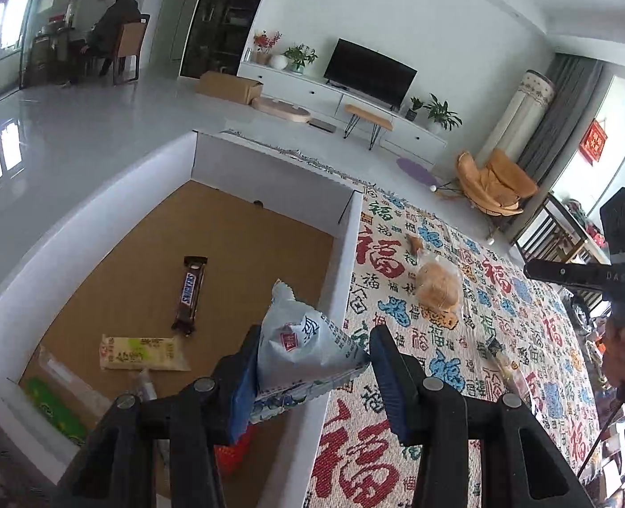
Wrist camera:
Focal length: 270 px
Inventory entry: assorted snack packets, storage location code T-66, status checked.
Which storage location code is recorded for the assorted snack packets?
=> The recorded storage location code is T-66.
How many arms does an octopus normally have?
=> Eight arms
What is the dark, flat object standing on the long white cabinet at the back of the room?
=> It is a television.
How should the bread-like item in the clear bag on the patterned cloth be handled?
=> It should be gripped gently, as it appears soft and could be crushed.
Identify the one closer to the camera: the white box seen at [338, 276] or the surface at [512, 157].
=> white box seen at [338, 276]
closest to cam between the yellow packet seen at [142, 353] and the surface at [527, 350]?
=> yellow packet seen at [142, 353]
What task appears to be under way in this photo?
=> Moving packaged items with a gripper
